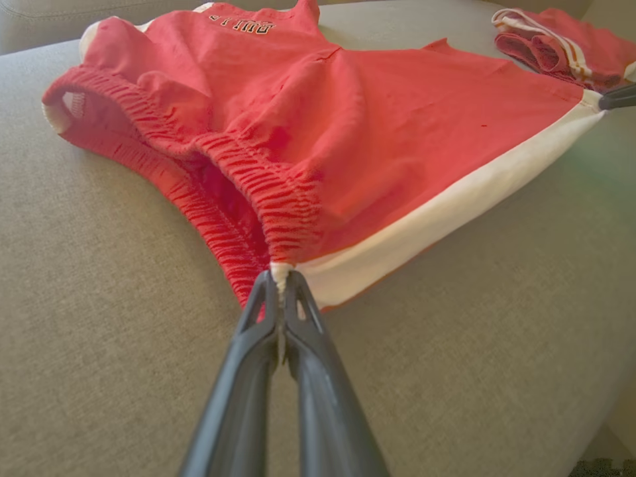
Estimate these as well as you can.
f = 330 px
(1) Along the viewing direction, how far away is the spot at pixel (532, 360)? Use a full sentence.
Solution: In this image, the depth of the spot at pixel (532, 360) is roughly 0.192 m.
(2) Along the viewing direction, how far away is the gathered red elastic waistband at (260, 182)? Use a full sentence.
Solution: In this image, the depth of the gathered red elastic waistband at (260, 182) is roughly 0.118 m.
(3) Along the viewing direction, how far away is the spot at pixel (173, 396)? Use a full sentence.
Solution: In this image, the depth of the spot at pixel (173, 396) is roughly 0.131 m.
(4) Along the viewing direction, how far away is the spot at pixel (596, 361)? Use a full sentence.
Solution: In this image, the depth of the spot at pixel (596, 361) is roughly 0.201 m.
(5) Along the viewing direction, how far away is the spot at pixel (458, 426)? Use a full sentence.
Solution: In this image, the depth of the spot at pixel (458, 426) is roughly 0.165 m.
